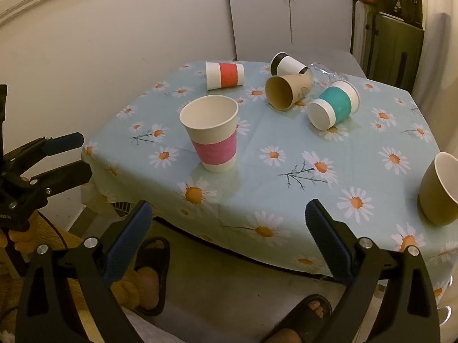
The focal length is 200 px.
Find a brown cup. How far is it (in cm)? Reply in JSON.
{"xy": [289, 92], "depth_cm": 36.7}
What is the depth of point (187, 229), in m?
0.353
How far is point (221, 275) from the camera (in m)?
0.519
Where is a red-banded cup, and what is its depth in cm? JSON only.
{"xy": [225, 75], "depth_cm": 43.9}
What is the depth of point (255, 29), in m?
1.415
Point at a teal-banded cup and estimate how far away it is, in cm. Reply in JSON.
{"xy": [334, 108], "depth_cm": 28.6}
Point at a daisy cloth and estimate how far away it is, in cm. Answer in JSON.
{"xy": [374, 193], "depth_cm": 21.4}
